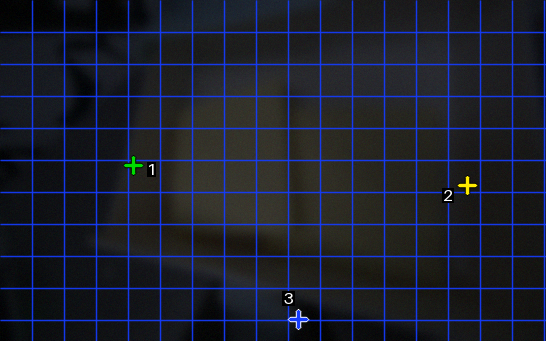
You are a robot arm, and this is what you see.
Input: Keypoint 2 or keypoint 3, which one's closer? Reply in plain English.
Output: Keypoint 3 is closer.
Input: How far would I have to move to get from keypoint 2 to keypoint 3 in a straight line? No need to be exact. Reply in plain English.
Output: Roughly 91 mm.
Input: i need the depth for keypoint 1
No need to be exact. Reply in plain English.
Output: 108 mm, roughly.
